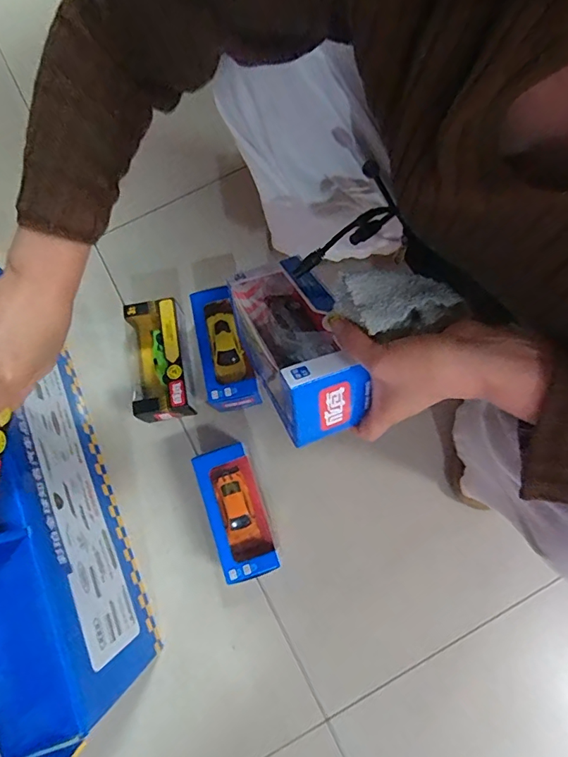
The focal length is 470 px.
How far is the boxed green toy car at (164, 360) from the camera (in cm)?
69.7
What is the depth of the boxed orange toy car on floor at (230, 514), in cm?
64.3
